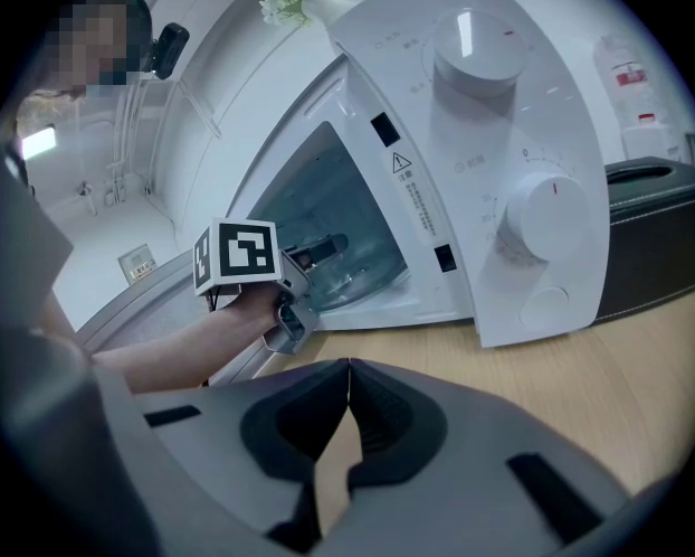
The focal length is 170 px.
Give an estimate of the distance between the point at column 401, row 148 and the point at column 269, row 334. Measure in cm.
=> 25.9 cm
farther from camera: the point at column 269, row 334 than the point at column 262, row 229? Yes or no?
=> Yes
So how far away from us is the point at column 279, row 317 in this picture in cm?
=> 19.1 cm
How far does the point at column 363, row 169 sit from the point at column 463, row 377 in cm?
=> 18.4 cm
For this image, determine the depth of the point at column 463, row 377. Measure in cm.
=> 11.1 cm
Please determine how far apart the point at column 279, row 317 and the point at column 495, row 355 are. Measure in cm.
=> 22.2 cm
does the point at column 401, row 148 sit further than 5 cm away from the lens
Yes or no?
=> Yes
